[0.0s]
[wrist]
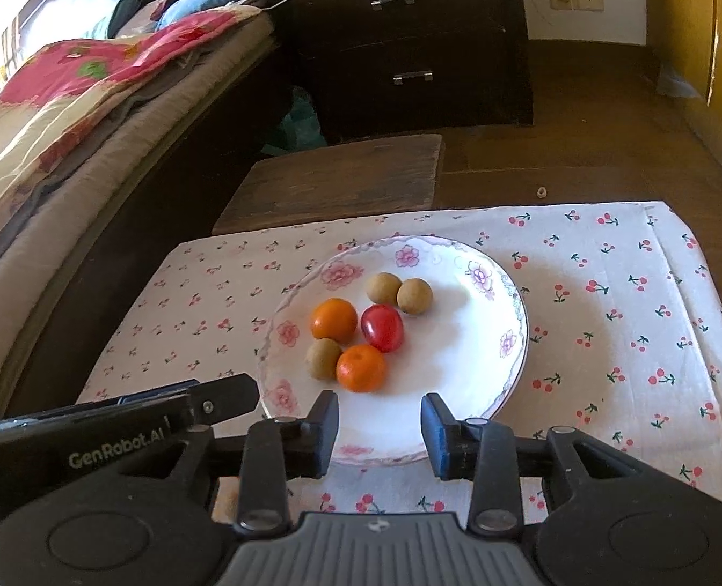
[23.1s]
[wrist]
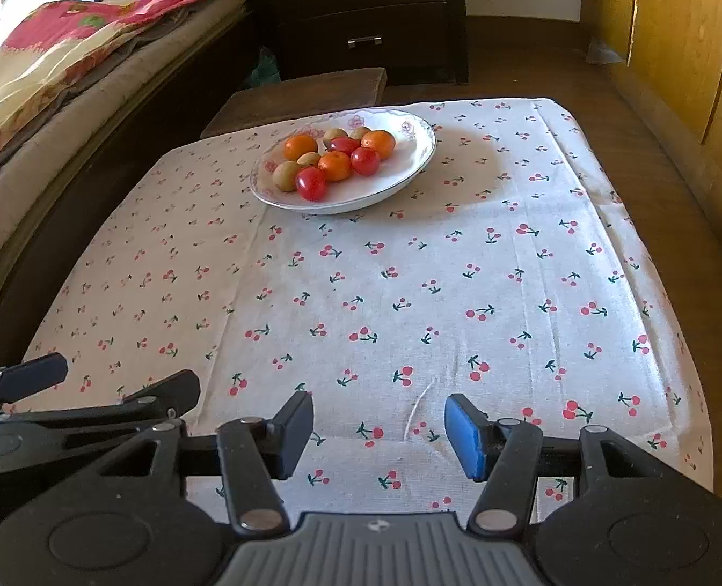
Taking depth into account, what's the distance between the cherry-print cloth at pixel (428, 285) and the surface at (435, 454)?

Straight line: 0.123 metres.

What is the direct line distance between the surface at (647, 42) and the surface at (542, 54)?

They're about 0.498 metres apart.

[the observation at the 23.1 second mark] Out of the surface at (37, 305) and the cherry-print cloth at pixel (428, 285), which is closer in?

That's the cherry-print cloth at pixel (428, 285).

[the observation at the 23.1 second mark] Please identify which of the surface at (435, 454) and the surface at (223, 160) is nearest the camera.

That's the surface at (435, 454).

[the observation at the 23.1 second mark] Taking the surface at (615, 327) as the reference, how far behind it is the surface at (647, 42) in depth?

By about 0.414 metres.

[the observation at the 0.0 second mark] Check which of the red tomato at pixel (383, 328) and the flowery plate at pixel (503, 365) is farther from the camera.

The red tomato is more distant.

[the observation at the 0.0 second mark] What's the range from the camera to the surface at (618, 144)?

0.746 metres, roughly.

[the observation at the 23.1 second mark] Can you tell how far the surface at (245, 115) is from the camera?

I'd say 0.559 metres.

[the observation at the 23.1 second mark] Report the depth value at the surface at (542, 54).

Roughly 1.091 metres from the viewpoint.

